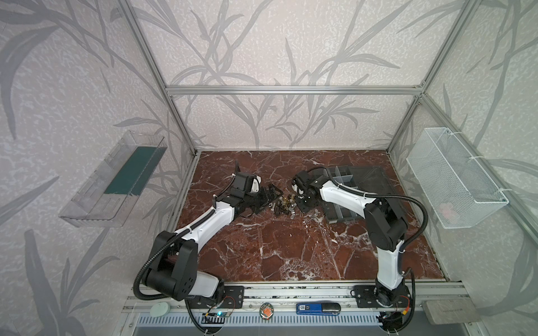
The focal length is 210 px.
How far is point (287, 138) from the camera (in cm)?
122.6
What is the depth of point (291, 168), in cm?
115.5
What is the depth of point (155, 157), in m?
0.72
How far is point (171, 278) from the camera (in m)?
0.43
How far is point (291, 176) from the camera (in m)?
1.12
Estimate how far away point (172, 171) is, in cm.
107.6
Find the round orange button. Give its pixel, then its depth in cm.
(266, 312), 71.9 cm
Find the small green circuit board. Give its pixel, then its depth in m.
(220, 314), 0.720 m
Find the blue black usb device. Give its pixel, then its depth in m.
(313, 309), 0.693 m
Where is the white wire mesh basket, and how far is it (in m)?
(460, 189), 0.643 m
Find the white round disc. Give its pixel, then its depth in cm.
(161, 308), 71.1 cm
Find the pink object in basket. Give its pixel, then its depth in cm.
(446, 209), 76.4 cm
